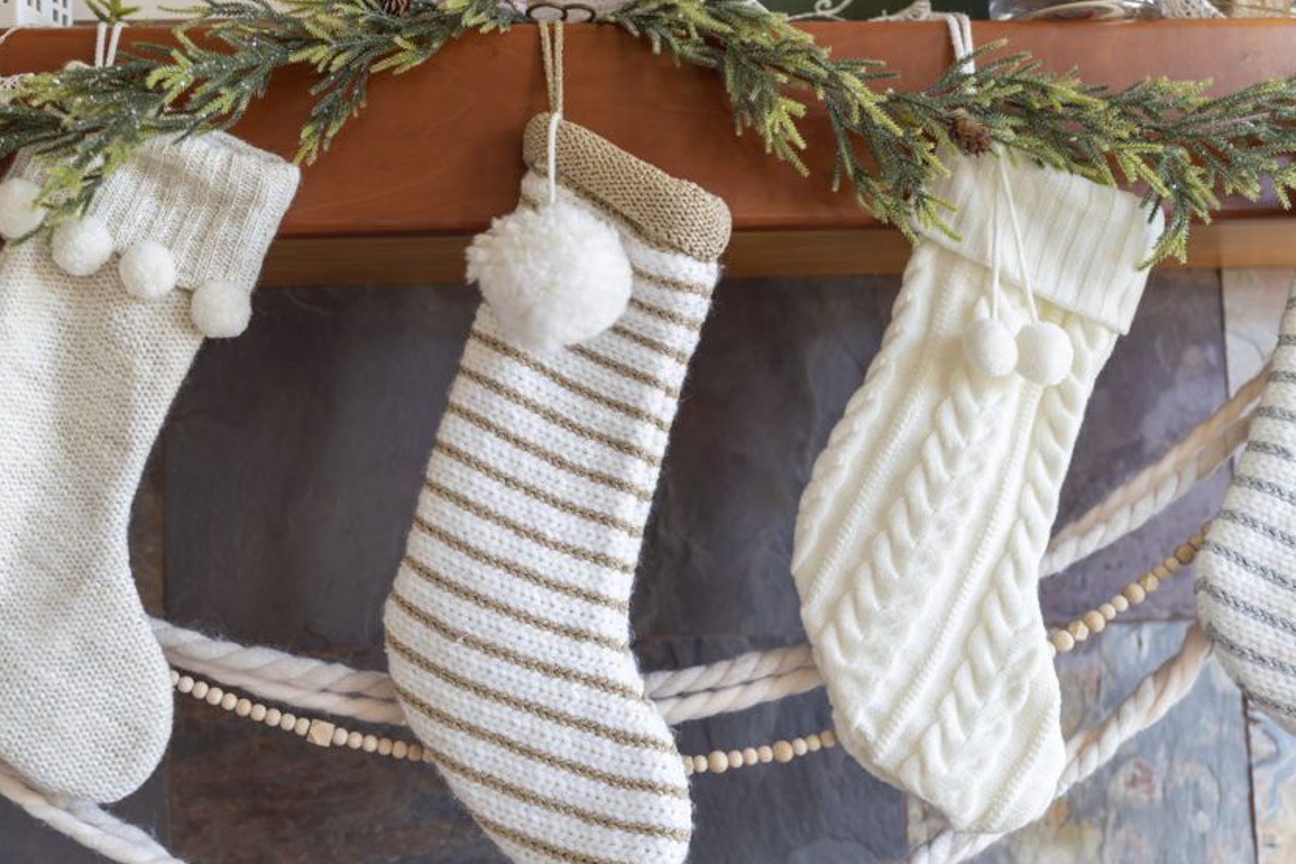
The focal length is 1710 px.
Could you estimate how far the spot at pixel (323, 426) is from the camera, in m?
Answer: approximately 1.359m
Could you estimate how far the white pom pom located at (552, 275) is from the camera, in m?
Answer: approximately 1.055m
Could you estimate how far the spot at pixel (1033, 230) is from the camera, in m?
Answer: approximately 1.140m
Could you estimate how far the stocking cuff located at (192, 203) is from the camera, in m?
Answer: approximately 1.113m
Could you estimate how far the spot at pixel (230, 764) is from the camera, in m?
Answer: approximately 1.348m
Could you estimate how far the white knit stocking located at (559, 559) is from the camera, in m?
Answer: approximately 1.104m
